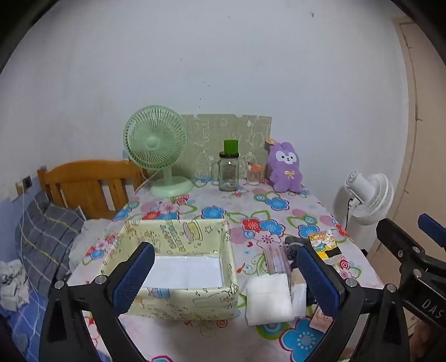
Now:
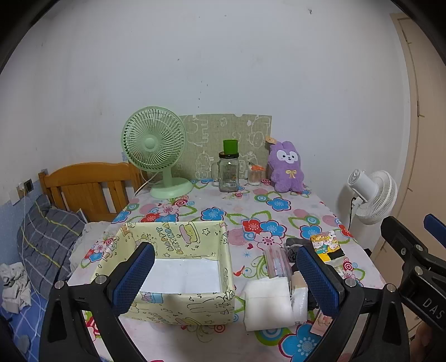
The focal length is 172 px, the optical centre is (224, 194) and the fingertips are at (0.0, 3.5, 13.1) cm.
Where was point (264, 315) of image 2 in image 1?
[265, 310]
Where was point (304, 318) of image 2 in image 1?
[303, 314]
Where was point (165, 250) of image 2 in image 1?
[168, 247]
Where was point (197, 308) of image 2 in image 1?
[202, 303]
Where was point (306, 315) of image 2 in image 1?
[305, 310]
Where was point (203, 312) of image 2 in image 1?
[208, 306]
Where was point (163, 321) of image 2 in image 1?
[167, 317]
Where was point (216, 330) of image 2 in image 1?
[219, 325]
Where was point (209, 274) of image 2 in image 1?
[211, 271]
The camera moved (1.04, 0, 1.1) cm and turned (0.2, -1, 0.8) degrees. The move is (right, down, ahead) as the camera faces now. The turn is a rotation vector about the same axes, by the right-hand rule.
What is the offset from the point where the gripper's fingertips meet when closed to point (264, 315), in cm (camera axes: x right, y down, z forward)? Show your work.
In image 1: (265, 310)
Lens distortion: too large to triangulate
Depth by eye ≈ 20.0 cm
Right of the camera ≈ 5.8 cm
Down from the camera ≈ 17.5 cm
From the fingertips = (right, down, depth) - fingertips = (5.8, 17.5, 20.0) - (0.0, 3.5, 13.1) = (5.8, 14.0, 6.9) cm
Would the fingertips close on that exact spot? no
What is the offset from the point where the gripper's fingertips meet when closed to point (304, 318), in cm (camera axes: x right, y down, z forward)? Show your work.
In image 1: (303, 314)
Lens distortion: too large to triangulate
Depth by eye ≈ 19.1 cm
Right of the camera ≈ 12.3 cm
Down from the camera ≈ 19.1 cm
From the fingertips = (right, down, depth) - fingertips = (12.3, 19.1, 19.1) - (0.0, 3.5, 13.1) = (12.3, 15.6, 6.0) cm
Would the fingertips close on that exact spot? no
